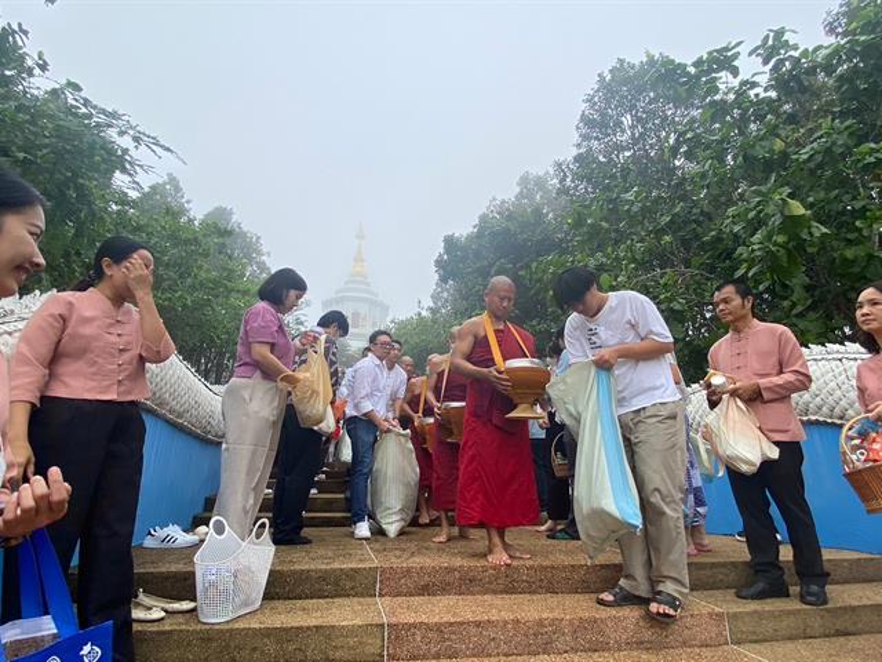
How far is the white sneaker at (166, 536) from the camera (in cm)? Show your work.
Opposite edges: (142, 540), (199, 539)
True span across the view ≈ 35.4 cm
Apparent span = √((199 - 142)² + (540 - 539)²) = 57 px
Focal length ≈ 620 px
Distance from the camera = focal length × true span / apparent span = 620 × 35.4 / 57 = 385.1 cm
